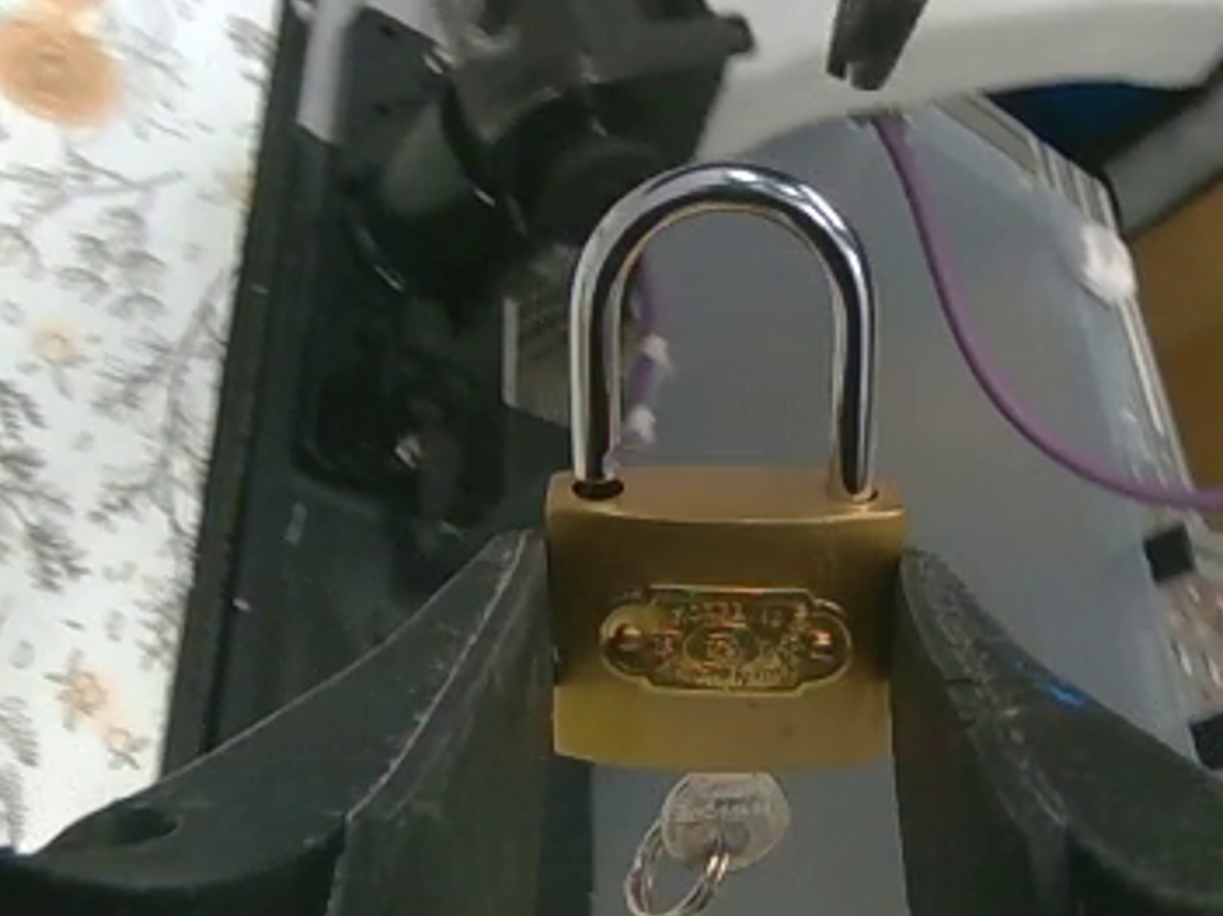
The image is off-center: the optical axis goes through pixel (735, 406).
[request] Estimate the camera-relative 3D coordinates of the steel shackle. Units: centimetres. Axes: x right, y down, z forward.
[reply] -0.2, -2.1, 13.3
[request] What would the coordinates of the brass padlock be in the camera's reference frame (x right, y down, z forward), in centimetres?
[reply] -0.2, 1.9, 13.9
